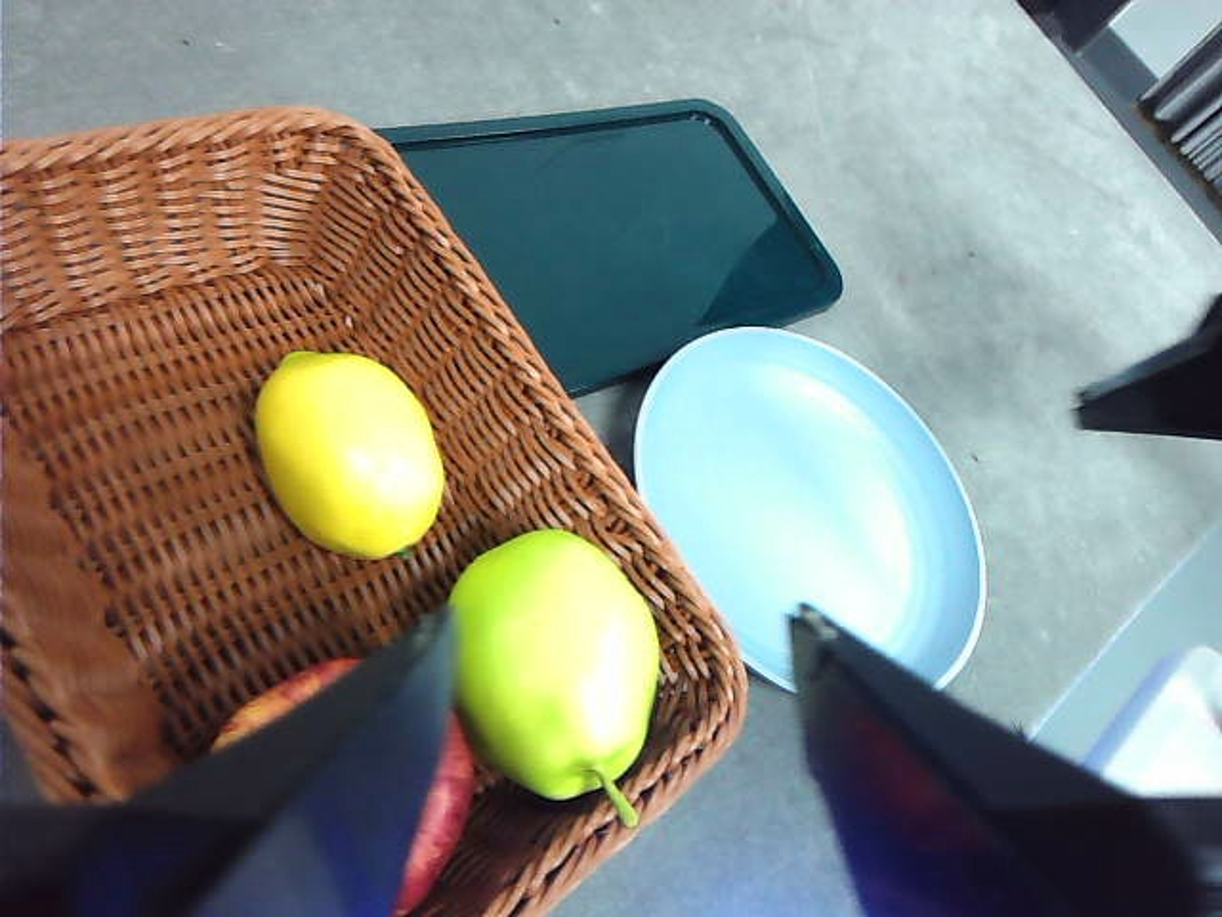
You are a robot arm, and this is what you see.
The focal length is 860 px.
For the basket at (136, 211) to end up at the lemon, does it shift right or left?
right
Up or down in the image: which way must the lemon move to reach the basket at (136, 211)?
up
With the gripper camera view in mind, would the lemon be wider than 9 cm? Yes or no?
no
